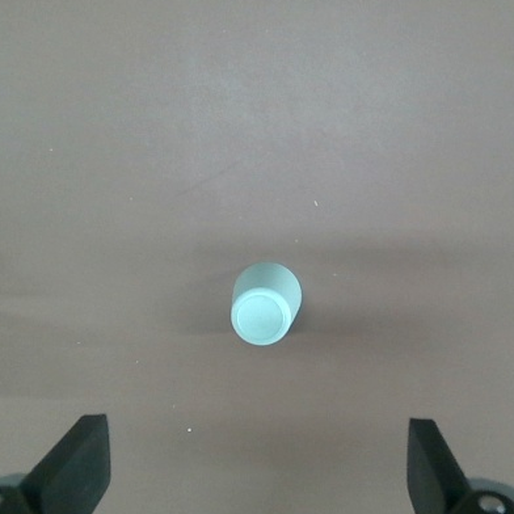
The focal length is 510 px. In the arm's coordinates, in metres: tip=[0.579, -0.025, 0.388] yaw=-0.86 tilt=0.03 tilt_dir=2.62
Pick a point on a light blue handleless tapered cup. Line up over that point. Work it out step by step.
Light blue handleless tapered cup: pixel (265, 291)
Going straight down, the gripper lands at: (292, 255)
Offset right in the image ~ -0.023 m
Offset up in the image ~ -0.021 m
Image right, in the arm's axes = (cos(yaw), sin(yaw)) = (cos(-0.86), sin(-0.86)) = (0.652, -0.758)
Image up, in the arm's axes = (-sin(yaw), cos(yaw)) = (0.758, 0.652)
Move = offset right * image right + offset up * image up = -0.023 * (0.652, -0.758) + (-0.021) * (0.758, 0.652) = (-0.031, 0.004) m
Goal = tip + move = (0.579, -0.025) + (-0.031, 0.004) = (0.548, -0.021) m
Distance to move = sqrt((-0.031)**2 + 0.004**2) = 0.031 m
Already lined up (within 0.02 m)? 0.031 >= 0.02, so no
